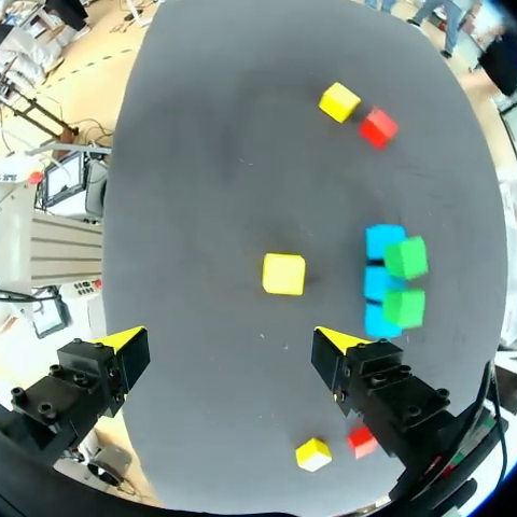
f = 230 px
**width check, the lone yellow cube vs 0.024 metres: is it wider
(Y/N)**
Y

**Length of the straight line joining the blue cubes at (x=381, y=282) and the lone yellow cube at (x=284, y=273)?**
Approximately 0.096 metres

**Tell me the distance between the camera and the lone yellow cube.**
Approximately 0.179 metres

